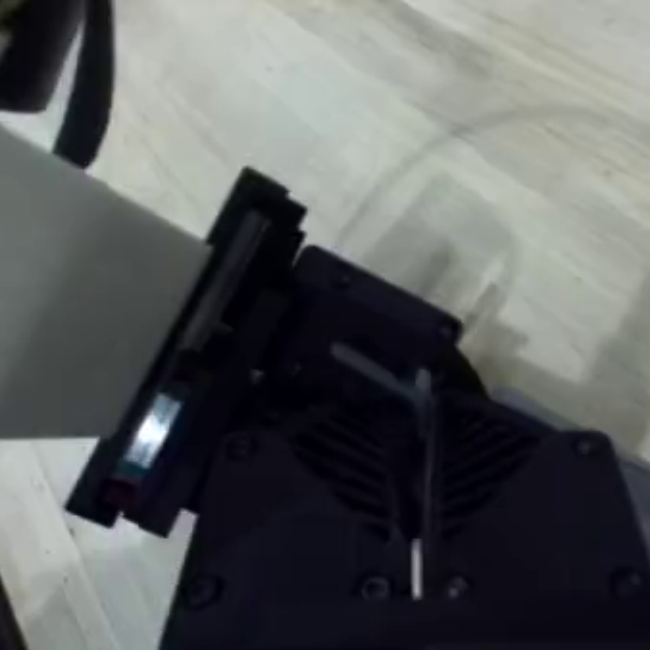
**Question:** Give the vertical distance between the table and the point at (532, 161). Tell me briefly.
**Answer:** Measured up from the table, the point at (532, 161) is at 0.0 centimeters.

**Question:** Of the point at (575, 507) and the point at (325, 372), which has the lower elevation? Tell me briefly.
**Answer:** The one that's lower is the point at (325, 372).

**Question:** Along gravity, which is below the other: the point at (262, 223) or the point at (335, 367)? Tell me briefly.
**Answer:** Of the point at (262, 223) and the point at (335, 367), the point at (335, 367) is lower.

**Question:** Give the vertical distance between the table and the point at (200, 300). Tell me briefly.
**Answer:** Relative to the table, the height of the point at (200, 300) is 16.5 centimeters.

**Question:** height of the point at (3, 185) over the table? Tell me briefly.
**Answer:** Relative to the table, the height of the point at (3, 185) is 23.6 centimeters.

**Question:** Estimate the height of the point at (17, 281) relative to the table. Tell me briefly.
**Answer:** The point at (17, 281) is 22.3 centimeters above the table.

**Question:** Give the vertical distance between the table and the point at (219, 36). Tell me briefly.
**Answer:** Measured up from the table, the point at (219, 36) is at 0.0 centimeters.

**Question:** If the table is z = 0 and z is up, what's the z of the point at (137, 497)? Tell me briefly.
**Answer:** The point at (137, 497) is 16.0 centimeters above the table.

